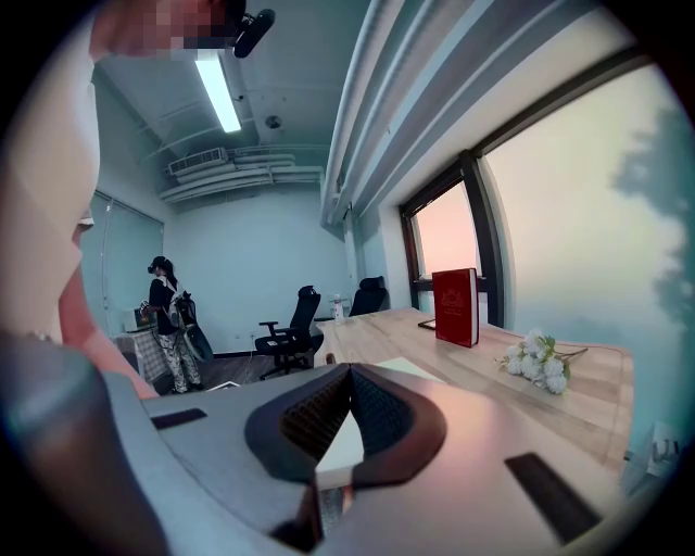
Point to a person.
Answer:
(167,320)

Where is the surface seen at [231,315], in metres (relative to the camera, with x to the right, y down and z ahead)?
(-1.768, 0.567, 2.137)

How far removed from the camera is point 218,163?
1606mm

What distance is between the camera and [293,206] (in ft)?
7.84

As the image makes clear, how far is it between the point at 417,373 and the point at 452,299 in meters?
0.33

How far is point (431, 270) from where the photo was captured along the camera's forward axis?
145.9 centimetres

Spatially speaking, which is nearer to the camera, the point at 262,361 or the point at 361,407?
the point at 361,407

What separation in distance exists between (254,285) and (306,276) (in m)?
0.79

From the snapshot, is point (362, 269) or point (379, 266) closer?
point (379, 266)

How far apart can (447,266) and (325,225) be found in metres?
1.86

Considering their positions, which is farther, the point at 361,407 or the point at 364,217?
the point at 364,217

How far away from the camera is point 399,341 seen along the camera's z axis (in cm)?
63.6

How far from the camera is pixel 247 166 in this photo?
6.044 feet

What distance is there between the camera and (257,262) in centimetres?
224.8

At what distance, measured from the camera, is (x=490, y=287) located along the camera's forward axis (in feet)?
2.61

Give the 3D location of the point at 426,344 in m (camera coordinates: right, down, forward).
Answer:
(0.291, 0.252, 0.561)

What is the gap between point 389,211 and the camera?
164.3cm

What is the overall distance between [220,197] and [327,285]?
233.3 cm
